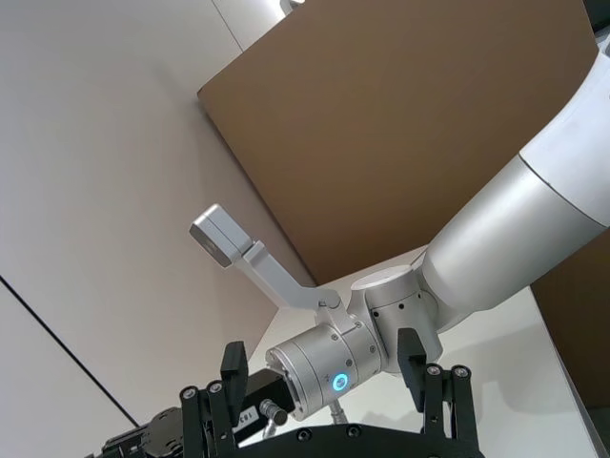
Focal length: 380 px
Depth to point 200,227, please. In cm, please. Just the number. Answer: 25.8
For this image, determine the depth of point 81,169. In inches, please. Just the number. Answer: 21.6
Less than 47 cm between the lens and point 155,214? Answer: no
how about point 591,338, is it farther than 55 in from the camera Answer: no
